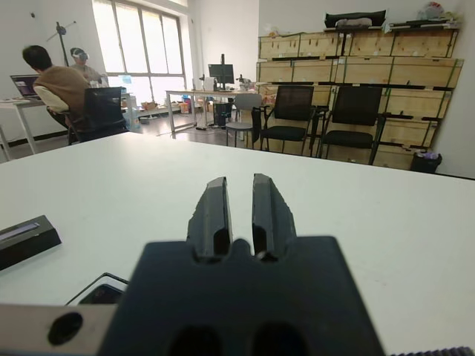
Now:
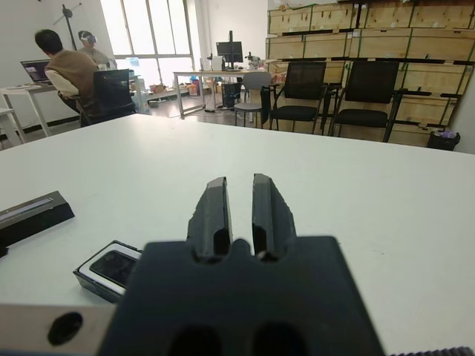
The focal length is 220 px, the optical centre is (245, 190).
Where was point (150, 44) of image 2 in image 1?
[143, 63]
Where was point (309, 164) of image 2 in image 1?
[304, 187]
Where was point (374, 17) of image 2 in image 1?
[358, 46]
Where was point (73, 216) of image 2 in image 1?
[59, 242]
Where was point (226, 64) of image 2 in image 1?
[218, 84]
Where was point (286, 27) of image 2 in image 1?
[276, 52]
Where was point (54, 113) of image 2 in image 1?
[42, 127]
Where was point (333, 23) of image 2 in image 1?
[320, 50]
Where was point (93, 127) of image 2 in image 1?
[83, 144]
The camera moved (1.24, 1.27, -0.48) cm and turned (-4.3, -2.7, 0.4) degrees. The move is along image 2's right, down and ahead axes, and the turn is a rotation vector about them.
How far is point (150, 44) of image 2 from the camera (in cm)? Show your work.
Same point in image 1: (143, 63)
Lens distortion: small
Without the rotation = (143, 63) rotated by (4.3, 2.7, -0.4) degrees = (150, 44)
Parallax in x = 150 − 150 = 0 px, too small to triangulate
Estimated depth ≈ 417.3 cm
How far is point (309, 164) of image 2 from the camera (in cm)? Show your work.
Same point in image 1: (304, 187)
Lens distortion: small
Without the rotation = (304, 187) rotated by (4.3, 2.7, -0.4) degrees = (315, 170)
Parallax in x = 315 − 309 = 6 px, too small to triangulate
Estimated depth ≈ 46.1 cm
